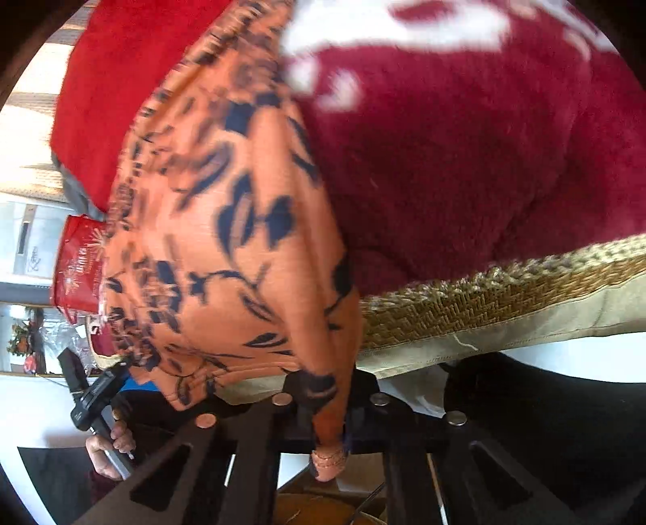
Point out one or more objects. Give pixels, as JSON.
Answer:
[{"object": "red packet", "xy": [78, 267]}]

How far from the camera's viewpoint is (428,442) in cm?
6.2
